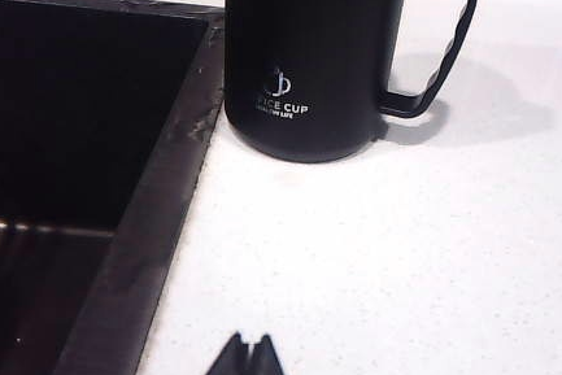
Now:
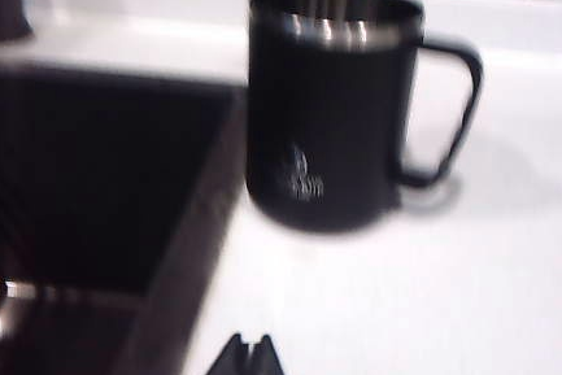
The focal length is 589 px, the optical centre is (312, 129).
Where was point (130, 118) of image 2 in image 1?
[98, 46]
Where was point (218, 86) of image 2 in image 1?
[191, 8]
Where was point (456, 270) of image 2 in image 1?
[443, 195]
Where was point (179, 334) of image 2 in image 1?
[159, 260]
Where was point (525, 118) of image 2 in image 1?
[510, 47]
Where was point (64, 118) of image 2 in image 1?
[26, 46]
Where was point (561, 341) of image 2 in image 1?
[550, 264]
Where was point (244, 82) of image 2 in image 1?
[220, 4]
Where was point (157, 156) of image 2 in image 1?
[129, 86]
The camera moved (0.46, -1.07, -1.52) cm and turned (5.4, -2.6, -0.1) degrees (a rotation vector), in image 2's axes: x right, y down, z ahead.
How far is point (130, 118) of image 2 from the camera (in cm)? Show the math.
In image 1: (98, 46)
Lens distortion: small
Corrected for the turn = (98, 46) rotated by (-5.4, 2.6, 0.1) degrees = (130, 103)
Disparity in y = 103 − 118 = -15 px
Pixels from centre = 103 − 129 = -26 px
Depth = (focal length × move down − pixels from centre × move ahead) / disparity = (589 × (-1.07) − (-26) × (-1.52)) / (-15) = (-630.23 − 39.52) / (-15) = -669.75 / (-15) = 44.6 cm
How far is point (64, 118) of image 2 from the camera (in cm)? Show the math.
In image 1: (26, 46)
Lens distortion: small
Corrected for the turn = (26, 46) rotated by (-5.4, 2.6, 0.1) degrees = (61, 103)
Disparity in y = 103 − 118 = -15 px
Pixels from centre = 103 − 129 = -26 px
Depth = (focal length × move down − pixels from centre × move ahead) / disparity = (589 × (-1.07) − (-26) × (-1.52)) / (-15) = (-630.23 − 39.52) / (-15) = -669.75 / (-15) = 44.6 cm
